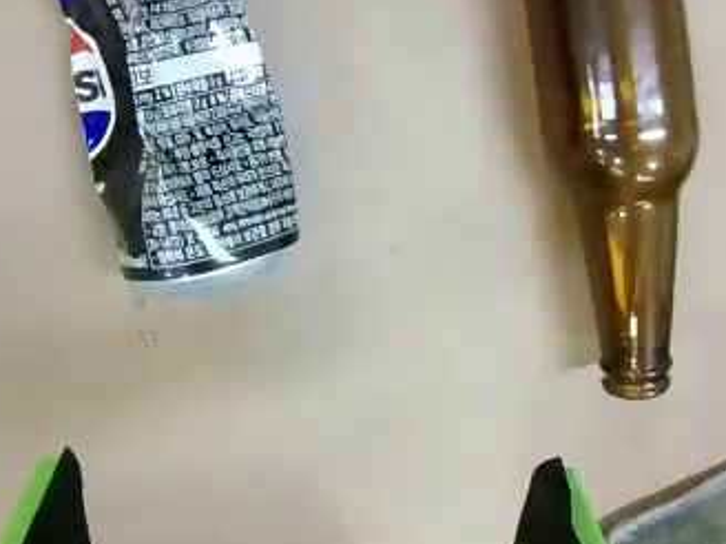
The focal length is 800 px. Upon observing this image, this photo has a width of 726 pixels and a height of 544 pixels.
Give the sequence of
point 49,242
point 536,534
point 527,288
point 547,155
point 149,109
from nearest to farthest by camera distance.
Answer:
point 536,534 → point 149,109 → point 49,242 → point 547,155 → point 527,288

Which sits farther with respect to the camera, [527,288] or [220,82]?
[527,288]

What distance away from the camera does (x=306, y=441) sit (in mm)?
274

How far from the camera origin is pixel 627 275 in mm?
260

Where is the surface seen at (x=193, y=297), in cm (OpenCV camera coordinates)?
(-5.4, 0.8, 25.1)

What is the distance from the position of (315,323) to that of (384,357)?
2.8 centimetres

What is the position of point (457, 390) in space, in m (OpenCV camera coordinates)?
(0.035, 0.043, 0.289)

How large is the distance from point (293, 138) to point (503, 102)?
76mm

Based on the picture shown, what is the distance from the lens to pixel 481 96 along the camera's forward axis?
270mm

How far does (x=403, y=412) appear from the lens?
0.284 m

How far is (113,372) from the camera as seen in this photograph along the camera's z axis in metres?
0.248

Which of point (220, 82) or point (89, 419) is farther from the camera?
point (89, 419)

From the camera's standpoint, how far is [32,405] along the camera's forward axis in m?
0.241

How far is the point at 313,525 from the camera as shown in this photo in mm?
282

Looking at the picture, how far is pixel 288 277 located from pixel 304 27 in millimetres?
81

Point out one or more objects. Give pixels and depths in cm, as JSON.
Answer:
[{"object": "silver-grey crushed can", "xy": [184, 78], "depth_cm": 19.6}]

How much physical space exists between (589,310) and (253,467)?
139 millimetres

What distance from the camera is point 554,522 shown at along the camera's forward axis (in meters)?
0.127
